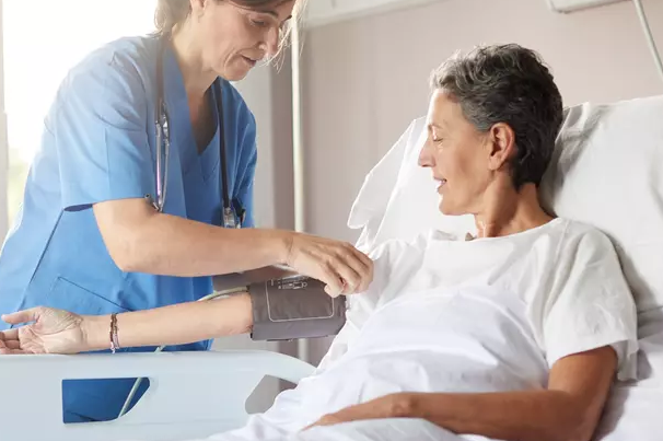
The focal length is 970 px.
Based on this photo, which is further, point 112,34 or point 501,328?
point 112,34

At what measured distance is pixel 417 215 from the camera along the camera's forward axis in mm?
1630

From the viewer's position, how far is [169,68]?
1.66 meters

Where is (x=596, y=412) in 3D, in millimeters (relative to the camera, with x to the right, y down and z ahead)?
(311, 225, 1155)

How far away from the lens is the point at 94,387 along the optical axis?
1.58 metres

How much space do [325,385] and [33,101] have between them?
1.58 m

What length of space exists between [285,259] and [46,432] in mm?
427

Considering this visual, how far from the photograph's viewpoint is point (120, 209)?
58.1 inches

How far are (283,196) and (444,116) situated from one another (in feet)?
4.50

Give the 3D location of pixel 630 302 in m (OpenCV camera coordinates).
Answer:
(0.38, 0.10, 1.25)

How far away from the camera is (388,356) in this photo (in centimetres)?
132

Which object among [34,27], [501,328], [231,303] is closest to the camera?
[501,328]

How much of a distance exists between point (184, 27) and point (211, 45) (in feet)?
0.28

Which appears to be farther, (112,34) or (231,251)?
(112,34)

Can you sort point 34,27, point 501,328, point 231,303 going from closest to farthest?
point 501,328 → point 231,303 → point 34,27

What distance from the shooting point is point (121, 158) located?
1.49 m

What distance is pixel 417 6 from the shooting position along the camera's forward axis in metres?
2.42

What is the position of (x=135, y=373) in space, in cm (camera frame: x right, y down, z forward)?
(-30, 23, 148)

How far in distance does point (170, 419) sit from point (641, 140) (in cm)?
85

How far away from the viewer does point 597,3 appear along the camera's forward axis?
2004 mm

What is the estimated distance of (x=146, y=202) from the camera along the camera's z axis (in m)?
1.49

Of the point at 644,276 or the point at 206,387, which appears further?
the point at 206,387

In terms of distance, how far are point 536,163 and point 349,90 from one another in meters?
1.20
